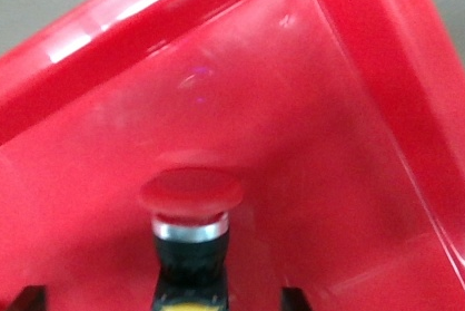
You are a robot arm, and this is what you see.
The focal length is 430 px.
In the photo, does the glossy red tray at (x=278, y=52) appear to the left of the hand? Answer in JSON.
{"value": false}
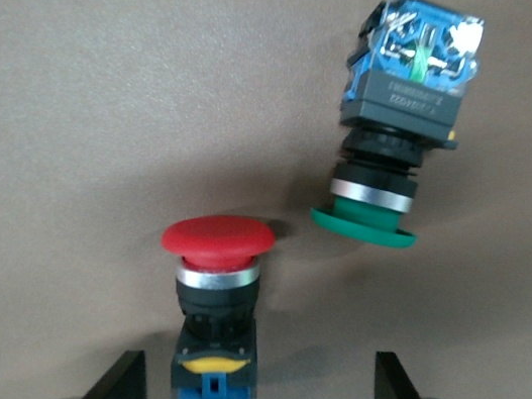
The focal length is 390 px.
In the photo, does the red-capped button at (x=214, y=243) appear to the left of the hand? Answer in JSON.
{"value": true}
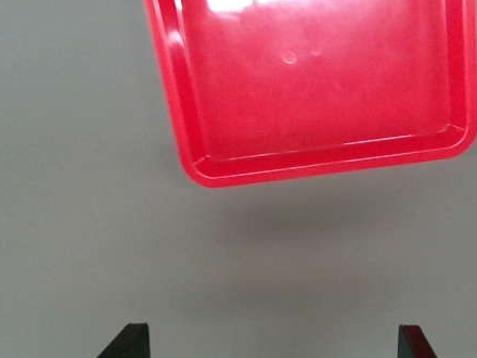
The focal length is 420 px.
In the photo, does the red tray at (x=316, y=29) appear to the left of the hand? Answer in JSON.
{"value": false}
